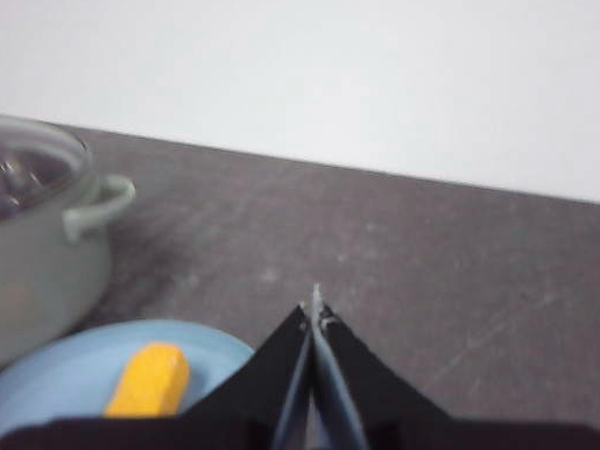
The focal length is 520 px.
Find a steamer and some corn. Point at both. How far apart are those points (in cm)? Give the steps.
Steamer: pixel (2, 253), depth ≈ 33.7 cm
Corn: pixel (149, 380), depth ≈ 34.1 cm
Difference in the image plane ≈ 12.4 cm
Depth difference = 34.1 - 33.7 = 0.4 cm
Straight-line distance = √(difference in the image plane² + depth difference²) = √(12.4² + 0.4²) = 12.4 cm
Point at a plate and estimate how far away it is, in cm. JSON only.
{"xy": [37, 393], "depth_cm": 36.3}
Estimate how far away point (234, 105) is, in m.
0.83
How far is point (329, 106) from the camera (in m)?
0.80
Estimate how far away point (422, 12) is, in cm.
70.3
